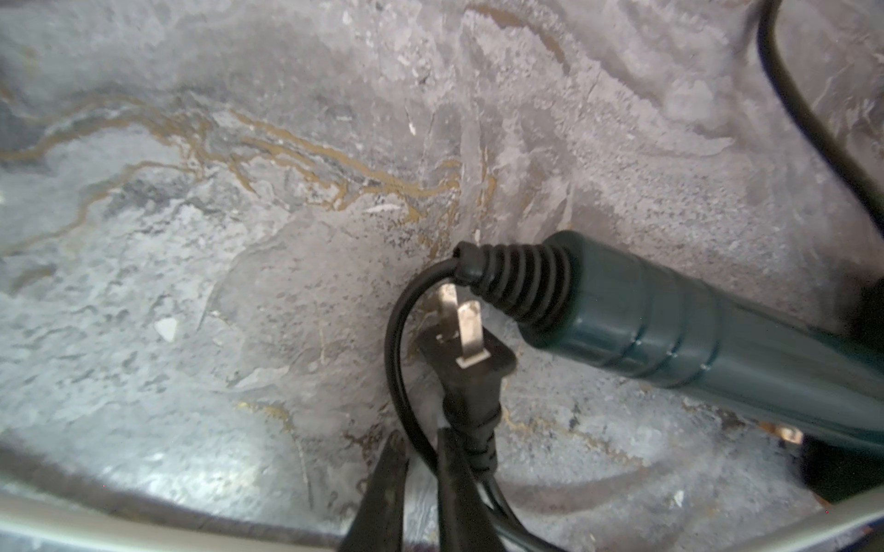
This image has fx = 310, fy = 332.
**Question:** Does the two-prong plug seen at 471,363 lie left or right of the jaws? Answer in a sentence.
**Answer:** The two-prong plug seen at 471,363 lies to the gripper's right.

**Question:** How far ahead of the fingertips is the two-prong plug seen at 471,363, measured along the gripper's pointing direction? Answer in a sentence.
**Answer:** The remaining forward travel before the fingers are even with the two-prong plug seen at 471,363 is 0.3 in.

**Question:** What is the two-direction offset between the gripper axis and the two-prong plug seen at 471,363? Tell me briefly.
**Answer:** Shift 0.5 in to the right and 1.0 in up.

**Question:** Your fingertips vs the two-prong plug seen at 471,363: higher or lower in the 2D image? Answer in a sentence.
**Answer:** In the 2D image, the fingertips appear lower than the two-prong plug seen at 471,363.

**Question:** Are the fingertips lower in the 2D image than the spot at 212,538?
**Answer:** No.

